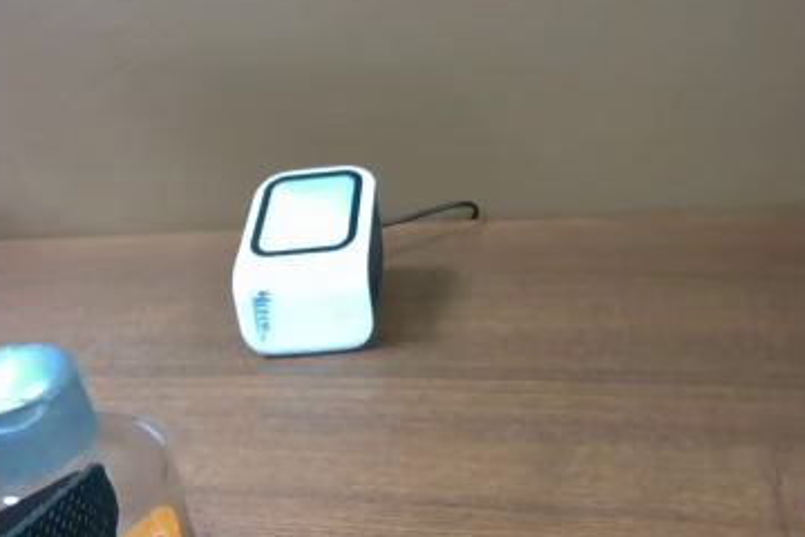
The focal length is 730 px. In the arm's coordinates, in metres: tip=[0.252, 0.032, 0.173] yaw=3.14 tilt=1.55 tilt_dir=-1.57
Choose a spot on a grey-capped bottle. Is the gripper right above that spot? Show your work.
Grey-capped bottle: at (32, 430)
Going straight down, the gripper lands: below the picture
Offset right in the picture ≈ -0.107 m
Offset up in the picture ≈ 0.065 m
Picture right, in the arm's axes = (cos(yaw), sin(yaw)) = (cos(3.14), sin(3.14)) = (-1.000, 0.002)
Picture up, in the arm's axes = (-sin(yaw), cos(yaw)) = (-0.002, -1.000)
Move = offset right * picture right + offset up * picture up = -0.107 * (-1.000, 0.002) + 0.065 * (-0.002, -1.000) = (0.107, -0.065) m
Target = tip + move = (0.252, 0.032) + (0.107, -0.065) = (0.359, -0.033) m
Length of the move = sqrt(0.107^2 + (-0.065)^2) = 0.125 m
Lined up (within 0.02 m)? 0.125 >= 0.02, so no
